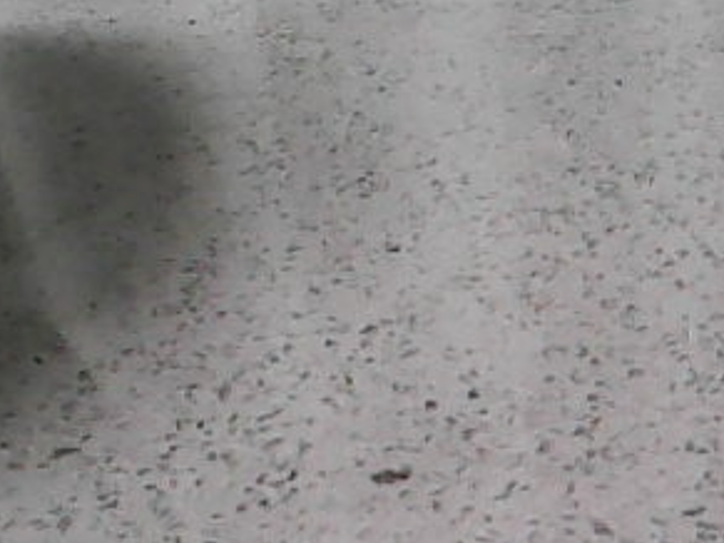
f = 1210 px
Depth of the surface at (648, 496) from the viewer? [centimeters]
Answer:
17.7
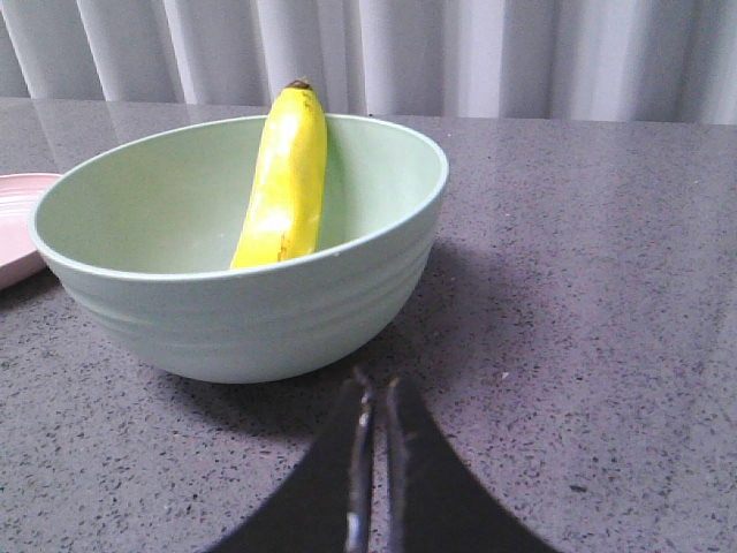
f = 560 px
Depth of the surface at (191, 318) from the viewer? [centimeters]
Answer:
20.6
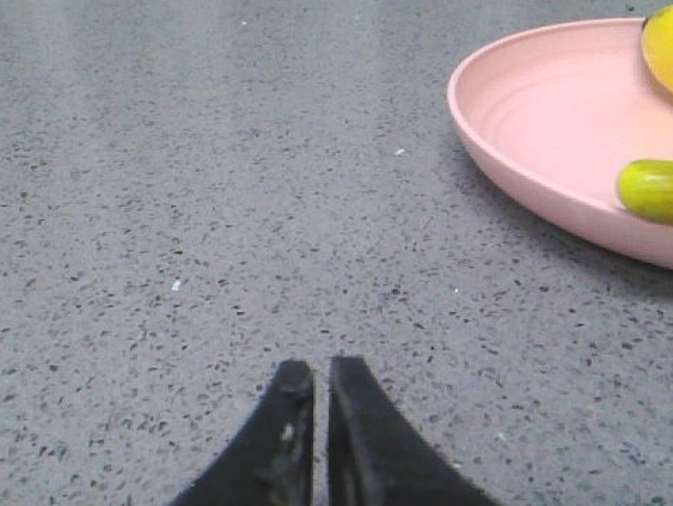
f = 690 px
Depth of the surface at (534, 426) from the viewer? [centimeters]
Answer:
17.3
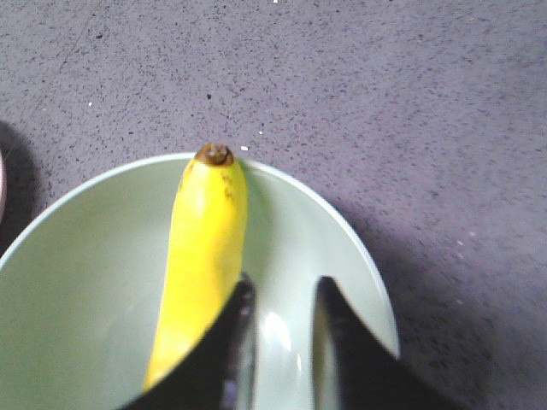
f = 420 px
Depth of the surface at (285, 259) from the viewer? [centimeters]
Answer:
25.8
